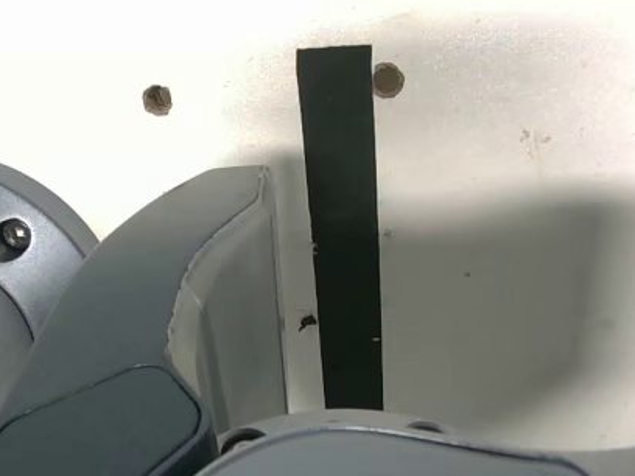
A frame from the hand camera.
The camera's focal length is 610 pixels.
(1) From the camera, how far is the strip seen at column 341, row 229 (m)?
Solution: 0.183
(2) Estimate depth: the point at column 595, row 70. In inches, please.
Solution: 6.3
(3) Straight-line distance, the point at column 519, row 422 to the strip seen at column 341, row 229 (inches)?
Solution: 3.6
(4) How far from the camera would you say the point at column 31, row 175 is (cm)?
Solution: 18.1
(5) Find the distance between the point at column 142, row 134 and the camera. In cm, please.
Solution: 17.4
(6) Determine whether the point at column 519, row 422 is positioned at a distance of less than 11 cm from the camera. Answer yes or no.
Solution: no
